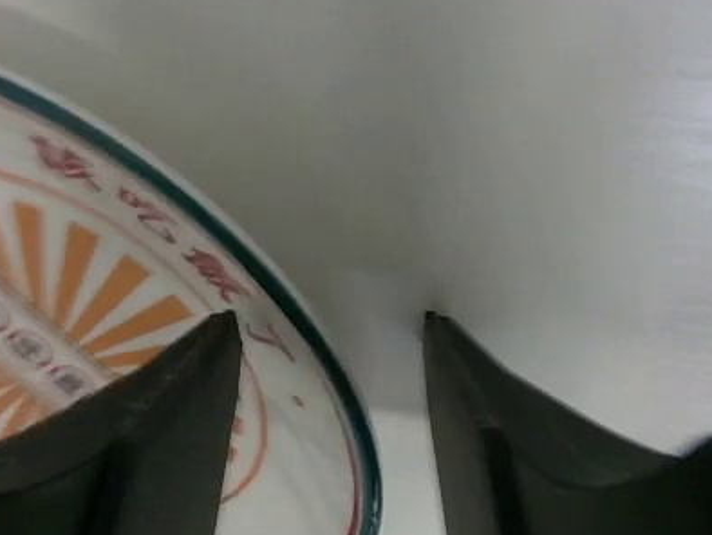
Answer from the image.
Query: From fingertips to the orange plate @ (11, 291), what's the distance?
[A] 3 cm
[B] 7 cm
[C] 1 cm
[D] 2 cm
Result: [B] 7 cm
